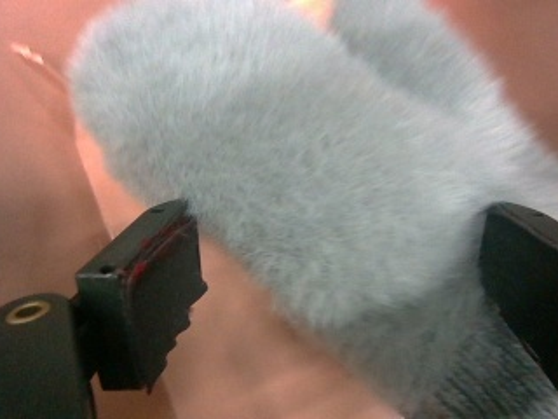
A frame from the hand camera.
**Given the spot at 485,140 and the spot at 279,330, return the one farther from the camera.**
the spot at 279,330

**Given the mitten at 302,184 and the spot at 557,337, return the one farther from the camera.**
the mitten at 302,184

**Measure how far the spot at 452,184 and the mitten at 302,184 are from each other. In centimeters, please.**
3.8 cm

